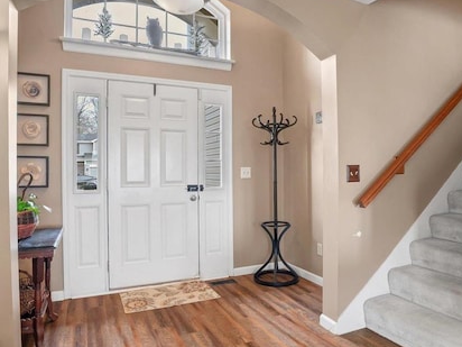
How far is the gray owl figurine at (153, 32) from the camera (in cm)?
358.0
